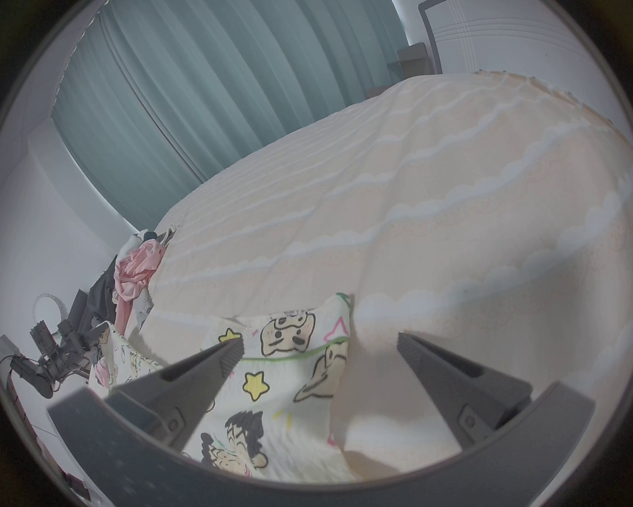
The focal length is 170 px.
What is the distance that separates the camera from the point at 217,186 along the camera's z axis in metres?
0.659

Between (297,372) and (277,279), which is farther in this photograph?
(277,279)

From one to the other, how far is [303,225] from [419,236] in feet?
0.411

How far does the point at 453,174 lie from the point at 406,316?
5.28 inches

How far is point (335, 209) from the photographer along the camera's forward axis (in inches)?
7.42

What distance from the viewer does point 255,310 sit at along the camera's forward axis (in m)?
0.158

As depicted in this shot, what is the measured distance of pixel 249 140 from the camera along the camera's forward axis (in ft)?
3.285

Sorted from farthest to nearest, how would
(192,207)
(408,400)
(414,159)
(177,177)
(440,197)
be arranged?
(177,177), (192,207), (414,159), (440,197), (408,400)

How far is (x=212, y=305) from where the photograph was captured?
0.633 feet

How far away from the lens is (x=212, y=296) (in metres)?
0.204

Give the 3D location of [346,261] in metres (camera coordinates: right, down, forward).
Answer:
(0.026, 0.006, 0.143)

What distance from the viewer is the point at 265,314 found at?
0.150 meters

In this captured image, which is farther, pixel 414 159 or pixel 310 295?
pixel 414 159

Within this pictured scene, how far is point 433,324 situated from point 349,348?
0.178 feet

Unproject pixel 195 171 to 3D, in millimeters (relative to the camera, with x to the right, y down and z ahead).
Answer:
(-1002, -680, 1150)

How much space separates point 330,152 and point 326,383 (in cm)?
37.2

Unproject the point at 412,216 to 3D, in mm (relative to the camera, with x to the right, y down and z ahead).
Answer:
(82, -31, 132)

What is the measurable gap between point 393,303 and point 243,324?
0.434ft

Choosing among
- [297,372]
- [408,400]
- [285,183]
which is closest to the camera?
[408,400]

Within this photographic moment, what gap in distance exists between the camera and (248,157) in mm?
785

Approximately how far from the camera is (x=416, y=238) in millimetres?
120

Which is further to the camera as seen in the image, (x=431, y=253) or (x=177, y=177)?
(x=177, y=177)

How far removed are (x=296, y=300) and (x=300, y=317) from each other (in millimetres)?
18
